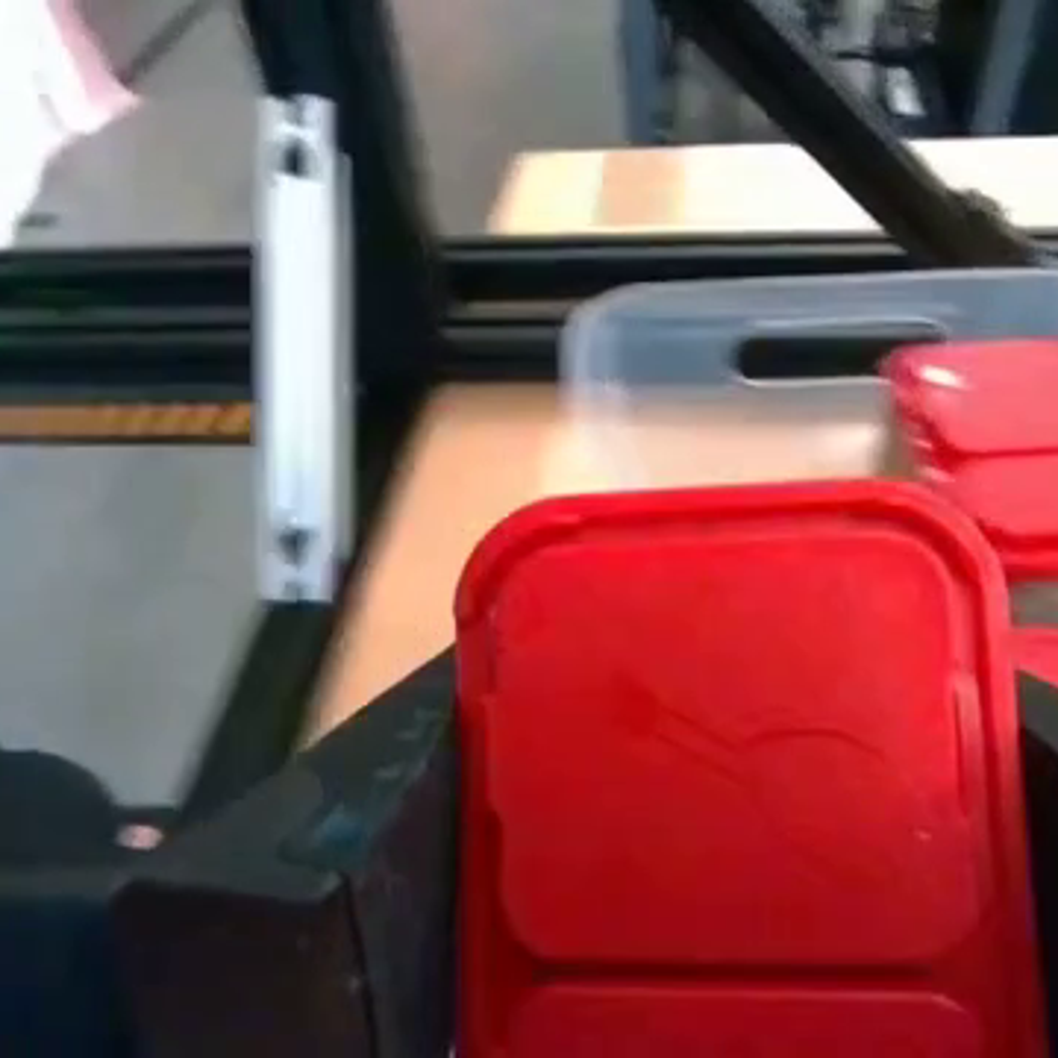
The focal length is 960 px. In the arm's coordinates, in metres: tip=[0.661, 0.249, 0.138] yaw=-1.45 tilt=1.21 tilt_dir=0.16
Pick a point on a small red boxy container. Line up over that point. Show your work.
Small red boxy container: at (742, 841)
Spot straight below the gripper: (693, 691)
Gap right in the image ≈ 0.003 m
Gap up in the image ≈ -0.029 m
Image right, in the arm's axes = (cos(yaw), sin(yaw)) = (cos(-1.45), sin(-1.45)) = (0.121, -0.993)
Image up, in the arm's axes = (-sin(yaw), cos(yaw)) = (0.993, 0.121)
Move = gap right × image right + gap up × image up = 0.003 × (0.121, -0.993) + (-0.029) × (0.993, 0.121) = (-0.028, -0.006) m
Goal = tip + move = (0.661, 0.249) + (-0.028, -0.006) = (0.633, 0.243) m
Distance to move = √((-0.028)² + (-0.006)²) = 0.029 m
Lined up already (within 0.02 m)? 0.029 ≥ 0.02, so no
